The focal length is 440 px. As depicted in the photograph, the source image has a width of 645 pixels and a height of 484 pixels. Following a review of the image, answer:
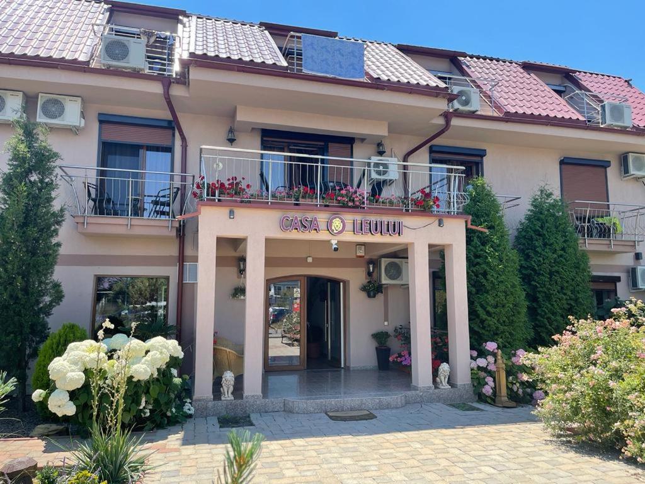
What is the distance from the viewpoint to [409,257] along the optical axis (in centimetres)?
923

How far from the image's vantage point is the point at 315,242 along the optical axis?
11023 millimetres

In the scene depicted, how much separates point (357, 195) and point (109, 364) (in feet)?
17.6

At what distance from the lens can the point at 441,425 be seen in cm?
725

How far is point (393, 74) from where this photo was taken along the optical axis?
10.6 meters

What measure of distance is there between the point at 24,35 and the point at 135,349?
7.99 meters

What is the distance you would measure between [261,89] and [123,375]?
658cm

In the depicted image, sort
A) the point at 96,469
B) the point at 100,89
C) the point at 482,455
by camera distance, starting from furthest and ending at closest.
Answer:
the point at 100,89 > the point at 482,455 > the point at 96,469

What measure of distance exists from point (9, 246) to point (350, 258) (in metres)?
7.15

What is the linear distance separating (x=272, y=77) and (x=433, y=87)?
142 inches

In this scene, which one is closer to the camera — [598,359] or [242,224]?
[598,359]

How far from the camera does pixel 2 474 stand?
452 cm

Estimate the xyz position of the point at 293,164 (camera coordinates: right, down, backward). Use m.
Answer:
(-0.72, -1.90, -10.84)

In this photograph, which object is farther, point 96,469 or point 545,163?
point 545,163

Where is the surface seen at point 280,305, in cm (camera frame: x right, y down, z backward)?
(-107, 162, -1127)

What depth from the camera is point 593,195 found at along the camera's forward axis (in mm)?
12828

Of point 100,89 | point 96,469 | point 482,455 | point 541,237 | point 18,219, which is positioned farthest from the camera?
point 541,237

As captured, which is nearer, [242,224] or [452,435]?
[452,435]

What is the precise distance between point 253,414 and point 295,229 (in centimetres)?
338

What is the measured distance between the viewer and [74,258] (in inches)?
368

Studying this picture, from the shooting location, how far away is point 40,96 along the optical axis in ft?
30.0

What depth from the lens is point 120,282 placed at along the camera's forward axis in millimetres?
9664

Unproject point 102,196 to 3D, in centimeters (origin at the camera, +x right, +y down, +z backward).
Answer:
(-481, -100, -963)
